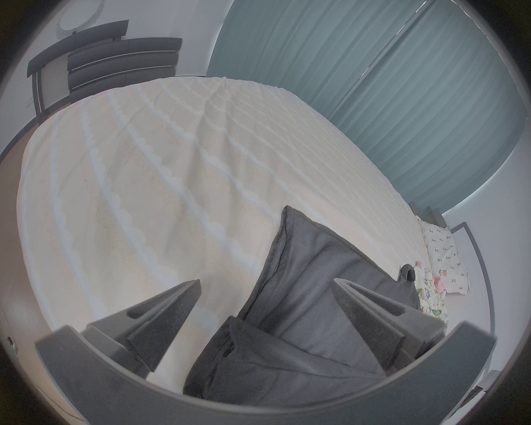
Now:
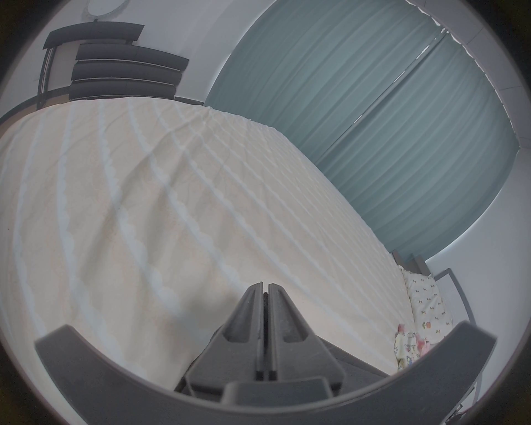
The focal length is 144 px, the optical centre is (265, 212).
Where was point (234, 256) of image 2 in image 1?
[283, 175]
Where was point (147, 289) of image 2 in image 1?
[236, 190]
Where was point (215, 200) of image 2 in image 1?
[260, 143]
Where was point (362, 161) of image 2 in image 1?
[374, 113]
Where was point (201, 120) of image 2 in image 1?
[224, 89]
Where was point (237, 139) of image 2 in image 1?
[257, 101]
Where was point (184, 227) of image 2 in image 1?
[247, 158]
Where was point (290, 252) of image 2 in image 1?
[319, 178]
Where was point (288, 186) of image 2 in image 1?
[308, 135]
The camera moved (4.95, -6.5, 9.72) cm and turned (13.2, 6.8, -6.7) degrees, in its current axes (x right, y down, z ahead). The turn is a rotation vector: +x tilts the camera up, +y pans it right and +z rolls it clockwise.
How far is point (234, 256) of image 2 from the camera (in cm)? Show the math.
Match in image 1: (283, 175)
Lens distortion: small
Corrected for the turn = (283, 175) rotated by (-13.2, -6.8, 6.7) degrees = (268, 210)
Shift in y = 210 − 256 = -46 px
Pixels from centre = 210 − 212 = -2 px
Depth = (focal length × move down − pixels from centre × move ahead) ÷ shift = (144 × (-6.5) − (-2) × 9.72) ÷ (-46) = (-936 − (-19.44)) ÷ (-46) = -916.56 ÷ (-46) = 19.9 cm
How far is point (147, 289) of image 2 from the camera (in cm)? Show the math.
Match in image 1: (236, 190)
Lens distortion: too large to triangulate
Depth by eye ≈ 10.5 cm
